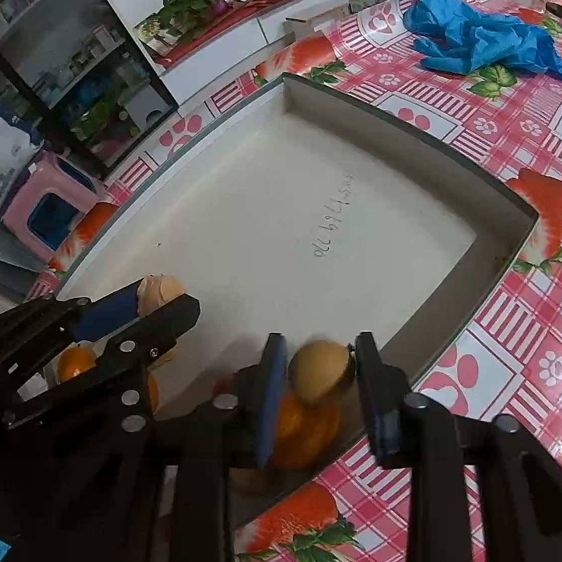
gripper aperture needed for the brown fruit seen at (321, 370)? Reply in plain English.
Answer:
Close to 2.2 cm.
How far off is the shallow white tray from whoever took this picture? Reply in plain English.
Answer:
Looks like 18.8 cm.
Estimate depth: the brown fruit seen at (321, 370). Reply in plain English.
Answer:
About 10.0 cm from the camera.
